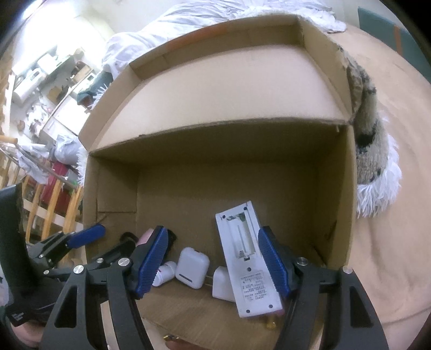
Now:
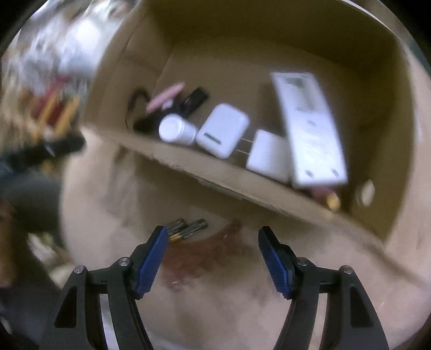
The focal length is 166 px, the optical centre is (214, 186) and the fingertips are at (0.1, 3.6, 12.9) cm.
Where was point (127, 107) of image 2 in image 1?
[119, 250]
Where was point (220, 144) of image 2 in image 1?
[191, 282]
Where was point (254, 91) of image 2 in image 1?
[209, 228]
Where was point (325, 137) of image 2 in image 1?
[260, 280]
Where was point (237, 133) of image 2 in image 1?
[202, 272]
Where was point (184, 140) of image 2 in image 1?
[166, 280]
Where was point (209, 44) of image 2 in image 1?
[163, 182]
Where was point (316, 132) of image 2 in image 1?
[253, 276]
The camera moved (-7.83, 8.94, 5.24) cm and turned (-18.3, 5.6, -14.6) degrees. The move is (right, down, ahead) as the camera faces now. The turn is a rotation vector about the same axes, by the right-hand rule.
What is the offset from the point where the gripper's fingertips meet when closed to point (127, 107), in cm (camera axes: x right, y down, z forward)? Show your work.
Match in image 1: (119, 250)
Lens distortion: too large to triangulate
Estimated depth ≈ 16.9 cm
Right of the camera ≈ -10.8 cm
Down from the camera ≈ -9.9 cm
From the fingertips = (right, down, depth) - fingertips = (-10.8, -9.9, 16.9) - (0.1, 3.6, 12.9) = (-10.9, -13.5, 4.0) cm
Is that point where the fingertips would close? no
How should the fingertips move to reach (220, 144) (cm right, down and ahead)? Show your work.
Match in image 1: (191, 282)
Lens distortion: too large to triangulate
Estimated depth ≈ 16.5 cm
Right of the camera = (x - centre x) · depth / focal length = (220 - 214) · 16.5 / 166 = 0.6 cm
Down from the camera = (y - centre y) · depth / focal length = (144 - 186) · 16.5 / 166 = -4.2 cm
From the fingertips = (right, down, depth) - fingertips = (0.6, -4.2, 16.5) - (0.1, 3.6, 12.9) = (0.5, -7.8, 3.6) cm
Is that point where the fingertips would close? no
